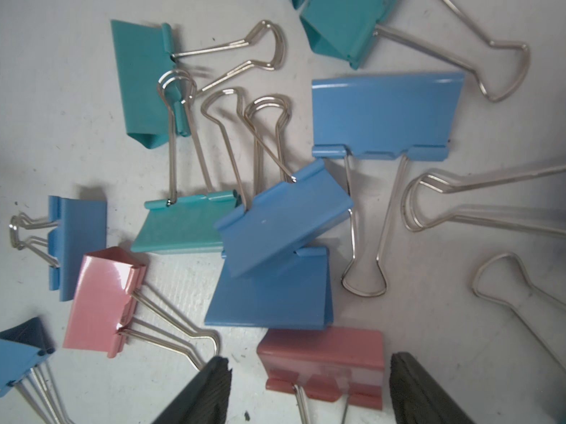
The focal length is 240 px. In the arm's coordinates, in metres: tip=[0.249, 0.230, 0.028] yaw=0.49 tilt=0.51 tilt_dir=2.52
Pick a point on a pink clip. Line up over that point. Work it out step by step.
Pink clip: pixel (324, 346)
Where the gripper would land: (304, 364)
Error right in the picture ≈ 0.008 m
Error up in the picture ≈ 0.007 m
Picture right, in the arm's axes = (cos(yaw), sin(yaw)) = (cos(0.49), sin(0.49)) = (0.882, 0.471)
Picture up, in the arm's axes = (-sin(yaw), cos(yaw)) = (-0.471, 0.882)
Move = error right * picture right + error up * picture up = 0.008 * (0.882, 0.471) + 0.007 * (-0.471, 0.882) = (0.004, 0.010) m
Goal = tip + move = (0.249, 0.230) + (0.004, 0.010) = (0.253, 0.240) m
Distance to move = sqrt(0.004^2 + 0.010^2) = 0.011 m
Lined up before the move (within 0.02 m)? 0.011 < 0.02, so yes
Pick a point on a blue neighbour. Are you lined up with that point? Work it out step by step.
Blue neighbour: pixel (268, 295)
Where the gripper would land: (304, 364)
Error right in the picture ≈ -0.013 m
Error up in the picture ≈ 0.025 m
Picture right, in the arm's axes = (cos(yaw), sin(yaw)) = (cos(0.49), sin(0.49)) = (0.882, 0.471)
Picture up, in the arm's axes = (-sin(yaw), cos(yaw)) = (-0.471, 0.882)
Move = error right * picture right + error up * picture up = -0.013 * (0.882, 0.471) + 0.025 * (-0.471, 0.882) = (-0.023, 0.016) m
Goal = tip + move = (0.249, 0.230) + (-0.023, 0.016) = (0.226, 0.246) m
Distance to move = sqrt((-0.023)^2 + 0.016^2) = 0.028 m
Lined up (within 0.02 m)? 0.028 >= 0.02, so no
